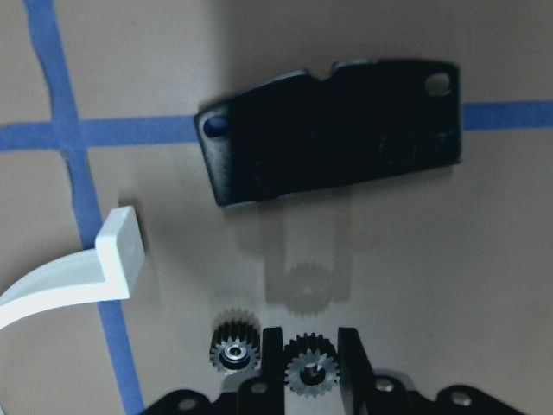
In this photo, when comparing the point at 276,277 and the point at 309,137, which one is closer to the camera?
the point at 309,137

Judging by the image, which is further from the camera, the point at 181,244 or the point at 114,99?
the point at 181,244

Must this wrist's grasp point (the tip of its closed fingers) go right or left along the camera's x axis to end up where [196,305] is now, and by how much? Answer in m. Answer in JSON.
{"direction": "left", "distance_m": 0.048}

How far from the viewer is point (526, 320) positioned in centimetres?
18.2

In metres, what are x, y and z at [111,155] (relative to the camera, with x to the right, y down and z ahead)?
(-0.062, -0.020, 0.148)

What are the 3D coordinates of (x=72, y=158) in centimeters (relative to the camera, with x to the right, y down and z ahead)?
(-7.6, -1.9, 14.8)

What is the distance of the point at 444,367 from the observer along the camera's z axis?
19.0 centimetres

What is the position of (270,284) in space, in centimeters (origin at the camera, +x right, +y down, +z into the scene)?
(-0.4, 3.2, 17.1)

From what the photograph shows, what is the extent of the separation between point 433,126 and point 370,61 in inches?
1.23

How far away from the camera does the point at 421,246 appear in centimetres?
16.6

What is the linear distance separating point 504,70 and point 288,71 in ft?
0.25

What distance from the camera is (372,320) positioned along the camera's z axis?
179 mm

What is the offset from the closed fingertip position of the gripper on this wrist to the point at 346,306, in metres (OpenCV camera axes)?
(0.017, -0.015, 0.016)

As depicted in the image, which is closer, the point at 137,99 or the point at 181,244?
the point at 137,99

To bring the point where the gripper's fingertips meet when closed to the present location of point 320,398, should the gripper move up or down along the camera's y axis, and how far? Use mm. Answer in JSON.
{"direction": "down", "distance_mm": 34}

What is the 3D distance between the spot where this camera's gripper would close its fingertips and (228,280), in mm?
44

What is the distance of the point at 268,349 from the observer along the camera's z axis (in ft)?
0.46

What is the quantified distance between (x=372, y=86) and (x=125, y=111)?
0.283 ft

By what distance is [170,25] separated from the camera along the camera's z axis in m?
0.13

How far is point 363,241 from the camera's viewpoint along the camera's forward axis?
0.16 metres

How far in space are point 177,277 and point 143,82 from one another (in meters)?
0.08

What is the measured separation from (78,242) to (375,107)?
125mm

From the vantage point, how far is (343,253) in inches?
6.54

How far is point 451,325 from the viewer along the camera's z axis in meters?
0.18
